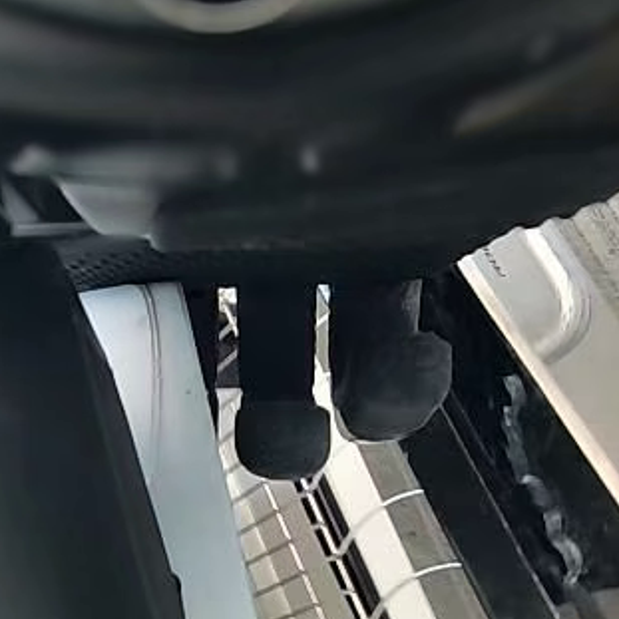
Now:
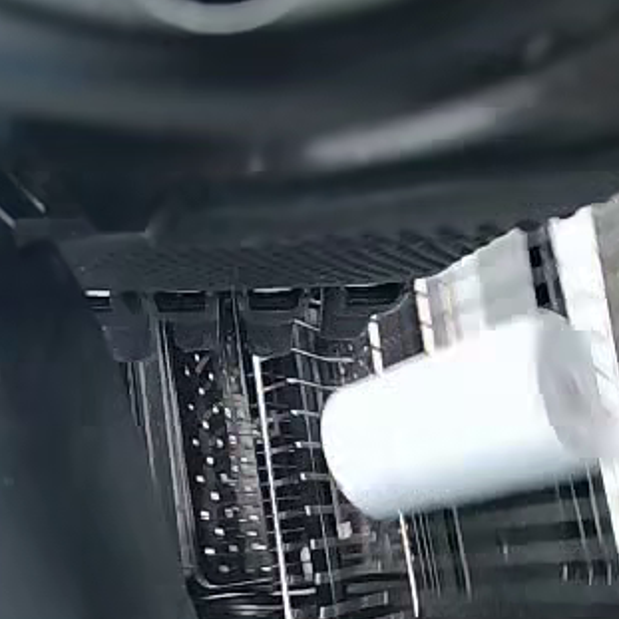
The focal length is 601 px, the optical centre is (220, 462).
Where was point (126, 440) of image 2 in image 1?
on the gripper
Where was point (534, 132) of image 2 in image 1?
on the gripper
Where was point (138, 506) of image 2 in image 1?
on the gripper
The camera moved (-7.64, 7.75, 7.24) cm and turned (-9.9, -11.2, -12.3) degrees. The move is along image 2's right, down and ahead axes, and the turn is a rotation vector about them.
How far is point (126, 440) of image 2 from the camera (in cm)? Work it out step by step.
Match in image 1: it moves with the camera, so can't triangulate
Estimated depth ~ 6.4 cm
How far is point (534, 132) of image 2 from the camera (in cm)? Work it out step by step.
Match in image 1: it moves with the camera, so can't triangulate
Estimated depth ~ 4.4 cm
